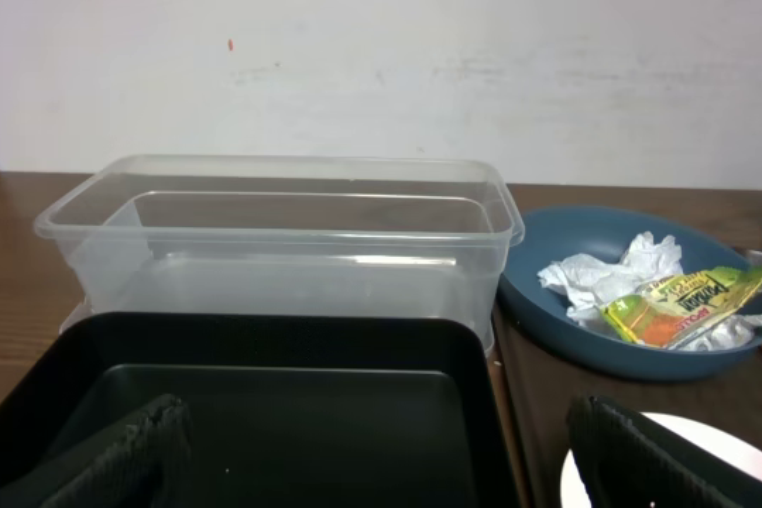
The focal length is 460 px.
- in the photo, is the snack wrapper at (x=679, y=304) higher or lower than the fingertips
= higher
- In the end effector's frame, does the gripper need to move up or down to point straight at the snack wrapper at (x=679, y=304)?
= down
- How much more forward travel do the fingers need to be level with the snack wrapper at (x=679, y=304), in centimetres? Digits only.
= 21.4
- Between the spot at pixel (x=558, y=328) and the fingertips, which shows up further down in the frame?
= the fingertips
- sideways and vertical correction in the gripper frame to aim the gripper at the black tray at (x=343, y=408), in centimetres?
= 2.1 left / 14.7 down
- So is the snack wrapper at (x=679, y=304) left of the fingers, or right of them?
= right
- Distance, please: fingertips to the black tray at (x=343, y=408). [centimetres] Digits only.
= 21.2
